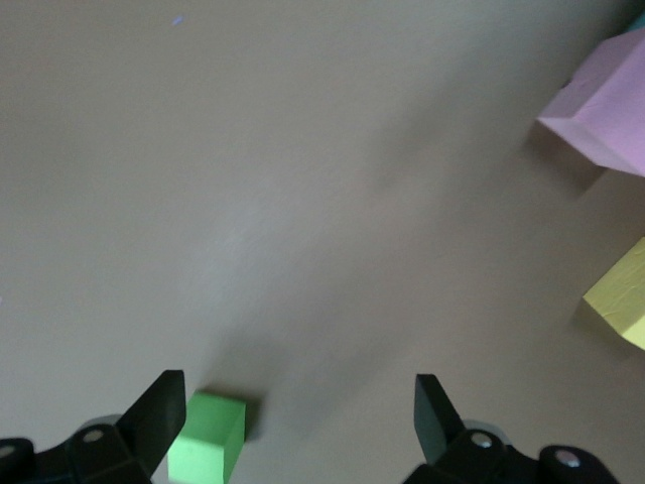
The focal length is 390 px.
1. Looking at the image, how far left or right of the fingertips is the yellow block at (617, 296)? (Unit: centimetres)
22.9 cm to the right
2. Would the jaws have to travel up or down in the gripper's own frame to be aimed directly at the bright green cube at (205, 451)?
down
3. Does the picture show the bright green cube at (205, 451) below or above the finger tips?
below
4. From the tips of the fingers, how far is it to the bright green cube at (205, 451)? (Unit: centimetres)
26.0 cm
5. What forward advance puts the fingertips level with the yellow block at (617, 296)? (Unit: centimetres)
12.8 cm
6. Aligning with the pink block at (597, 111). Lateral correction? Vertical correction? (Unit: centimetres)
16.7 cm to the right, then 13.4 cm up
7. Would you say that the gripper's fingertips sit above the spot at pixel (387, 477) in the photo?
yes
